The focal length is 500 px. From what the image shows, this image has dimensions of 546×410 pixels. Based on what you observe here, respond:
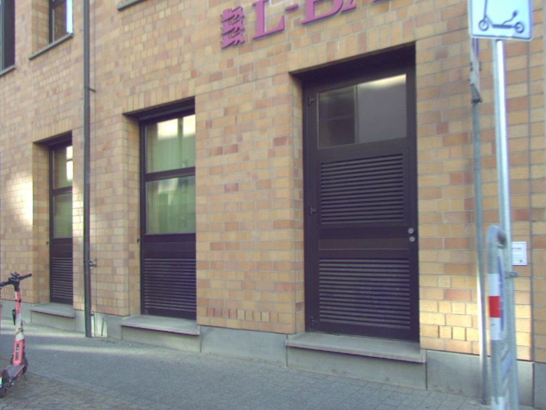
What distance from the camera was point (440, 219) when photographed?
519cm

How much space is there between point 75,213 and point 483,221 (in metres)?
7.40

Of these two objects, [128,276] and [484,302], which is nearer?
[484,302]

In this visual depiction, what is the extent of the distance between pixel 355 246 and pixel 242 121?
212 centimetres

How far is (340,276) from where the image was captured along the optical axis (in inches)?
238

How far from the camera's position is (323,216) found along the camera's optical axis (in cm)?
622

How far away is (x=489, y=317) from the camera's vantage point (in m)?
4.72

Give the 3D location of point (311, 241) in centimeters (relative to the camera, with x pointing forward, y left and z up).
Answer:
(627, -47, -44)

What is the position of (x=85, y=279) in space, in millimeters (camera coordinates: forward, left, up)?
(8147, 3209, -1231)

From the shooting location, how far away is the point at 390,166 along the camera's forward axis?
5.87 meters

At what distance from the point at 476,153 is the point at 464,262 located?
103 centimetres

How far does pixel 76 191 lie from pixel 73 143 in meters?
1.31

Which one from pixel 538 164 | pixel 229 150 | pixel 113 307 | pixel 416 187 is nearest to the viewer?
pixel 538 164

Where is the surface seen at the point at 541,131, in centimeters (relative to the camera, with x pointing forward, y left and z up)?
(477, -240, 63)

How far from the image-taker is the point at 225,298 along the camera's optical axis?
21.2 ft

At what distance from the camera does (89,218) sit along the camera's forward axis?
26.0 ft

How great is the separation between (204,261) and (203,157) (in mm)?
1379

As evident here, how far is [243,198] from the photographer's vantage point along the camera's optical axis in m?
6.41

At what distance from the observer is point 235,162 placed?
21.3 ft

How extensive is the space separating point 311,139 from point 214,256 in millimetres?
1963

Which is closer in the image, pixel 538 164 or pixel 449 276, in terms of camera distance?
pixel 538 164

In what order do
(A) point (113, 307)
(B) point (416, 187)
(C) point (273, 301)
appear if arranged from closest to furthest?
(B) point (416, 187), (C) point (273, 301), (A) point (113, 307)

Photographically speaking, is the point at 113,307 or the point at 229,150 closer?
the point at 229,150
